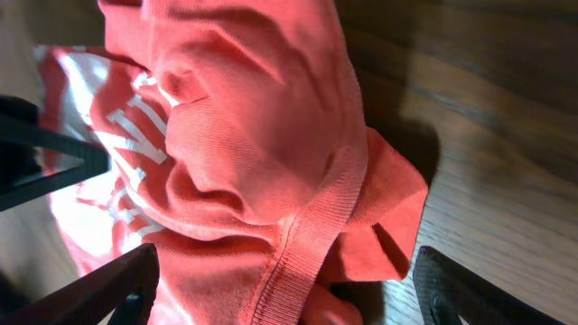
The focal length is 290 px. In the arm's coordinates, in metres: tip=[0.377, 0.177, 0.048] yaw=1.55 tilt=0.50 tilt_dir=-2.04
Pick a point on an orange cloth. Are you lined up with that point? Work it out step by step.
Orange cloth: pixel (272, 195)
Spot straight below the gripper: (299, 252)
Gap right in the picture ≈ -0.007 m
Gap up in the picture ≈ 0.022 m
Picture right, in the arm's axes = (cos(yaw), sin(yaw)) = (cos(1.55), sin(1.55)) = (0.021, 1.000)
Picture up, in the arm's axes = (-sin(yaw), cos(yaw)) = (-1.000, 0.021)
Move = gap right × picture right + gap up × picture up = -0.007 × (0.021, 1.000) + 0.022 × (-1.000, 0.021) = (-0.022, -0.007) m
New position = tip + move = (0.377, 0.177) + (-0.022, -0.007) = (0.355, 0.170) m
Distance to move = √((-0.022)² + (-0.007)²) = 0.023 m
Lined up (within 0.02 m)? 0.023 ≥ 0.02, so no
